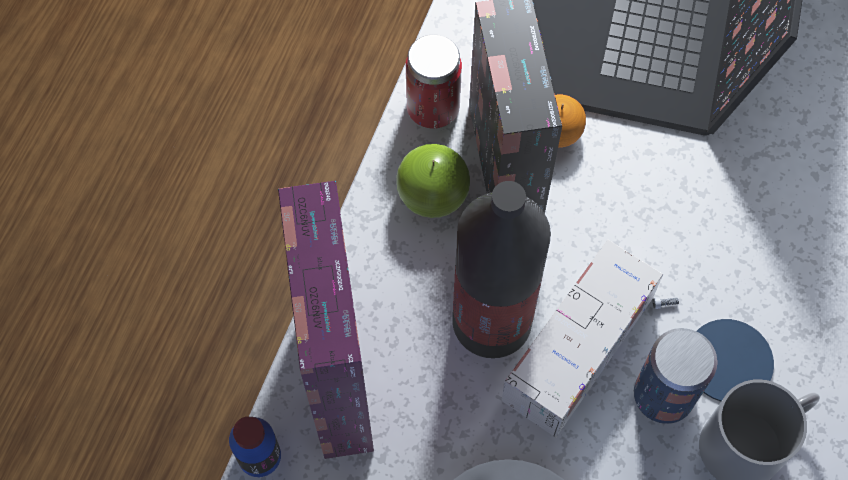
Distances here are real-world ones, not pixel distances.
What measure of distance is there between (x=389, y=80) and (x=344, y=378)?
1328 mm

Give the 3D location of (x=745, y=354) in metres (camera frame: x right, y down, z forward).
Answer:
(0.349, 0.124, 1.398)

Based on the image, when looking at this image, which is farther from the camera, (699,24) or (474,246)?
(699,24)

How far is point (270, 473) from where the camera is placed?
1347 mm

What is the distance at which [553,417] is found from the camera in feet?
4.307

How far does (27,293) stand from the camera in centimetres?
221.1

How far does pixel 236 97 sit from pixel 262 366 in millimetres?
526

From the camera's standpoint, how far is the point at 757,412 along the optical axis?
1.363 meters

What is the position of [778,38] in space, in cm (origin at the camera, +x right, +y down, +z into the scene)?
(36.8, -20.9, 133.6)

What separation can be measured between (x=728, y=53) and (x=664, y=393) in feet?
1.477

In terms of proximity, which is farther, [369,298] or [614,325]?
[369,298]

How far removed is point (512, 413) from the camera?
1375 millimetres

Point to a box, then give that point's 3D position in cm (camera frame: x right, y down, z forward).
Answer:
[325, 318], at (-8.5, 6.8, 110.6)

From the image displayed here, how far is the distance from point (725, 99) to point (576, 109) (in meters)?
0.170

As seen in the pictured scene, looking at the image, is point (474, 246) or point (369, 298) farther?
point (369, 298)

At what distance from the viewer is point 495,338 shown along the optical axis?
4.403 feet

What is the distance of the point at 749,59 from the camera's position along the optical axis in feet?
4.650

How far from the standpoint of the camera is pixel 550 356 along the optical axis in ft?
4.358
